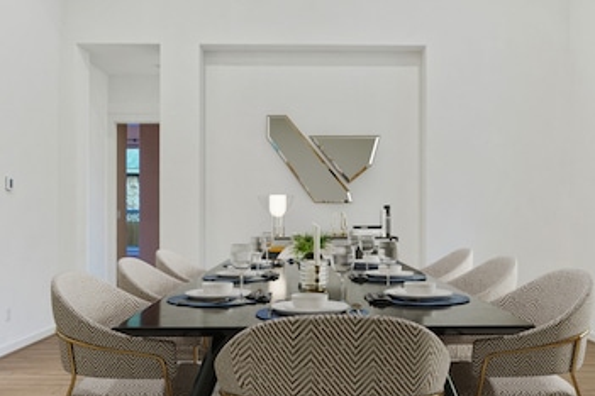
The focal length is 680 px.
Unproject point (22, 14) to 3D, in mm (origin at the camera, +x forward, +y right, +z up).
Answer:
(5281, -2091, 1399)

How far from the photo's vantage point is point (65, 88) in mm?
6035

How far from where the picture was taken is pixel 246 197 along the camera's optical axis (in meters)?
6.25

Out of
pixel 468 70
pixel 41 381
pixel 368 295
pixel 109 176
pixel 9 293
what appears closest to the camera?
pixel 368 295

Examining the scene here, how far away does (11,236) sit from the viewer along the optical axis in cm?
504

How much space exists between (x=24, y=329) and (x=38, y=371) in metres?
1.01

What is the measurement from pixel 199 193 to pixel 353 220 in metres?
1.45

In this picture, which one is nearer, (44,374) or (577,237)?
(44,374)

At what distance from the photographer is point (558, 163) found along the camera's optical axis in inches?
236

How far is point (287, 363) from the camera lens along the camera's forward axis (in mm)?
1350

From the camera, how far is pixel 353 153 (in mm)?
6238

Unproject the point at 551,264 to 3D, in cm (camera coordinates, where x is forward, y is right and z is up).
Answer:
(598, 226, -60)

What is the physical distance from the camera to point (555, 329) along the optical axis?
2084 millimetres

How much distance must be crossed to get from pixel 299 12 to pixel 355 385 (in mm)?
5089

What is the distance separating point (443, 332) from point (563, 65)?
4.99 metres

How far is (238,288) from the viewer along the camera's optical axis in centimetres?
247

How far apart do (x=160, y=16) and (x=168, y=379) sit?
4.63 meters

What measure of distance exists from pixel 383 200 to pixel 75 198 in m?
2.79

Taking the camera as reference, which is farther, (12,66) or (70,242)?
(70,242)

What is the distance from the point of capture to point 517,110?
19.8ft

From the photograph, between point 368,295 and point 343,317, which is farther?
point 368,295

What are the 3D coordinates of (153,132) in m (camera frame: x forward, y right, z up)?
(9.76, -2.05, 0.92)

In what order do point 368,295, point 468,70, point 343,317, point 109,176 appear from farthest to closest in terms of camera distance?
point 109,176 > point 468,70 > point 368,295 > point 343,317
